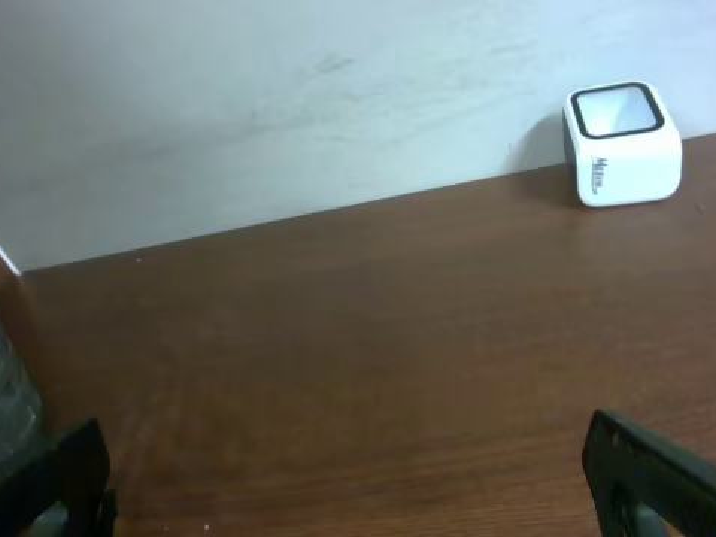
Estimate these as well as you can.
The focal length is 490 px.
additional distance pixel (315, 160) beyond pixel (698, 399) ... 32.4 cm
depth of pixel (409, 32) ... 52.7 cm
sensor-to-pixel (278, 339) distance ... 41.7 cm
far object pixel (710, 424) vs pixel (533, 188) ... Pixel (533, 188)
measured depth of pixel (448, 507) ... 25.7 cm
spatial distance pixel (533, 188) to pixel (409, 32) ... 22.2 cm
distance pixel (278, 339) to pixel (710, 424) ... 30.4 cm
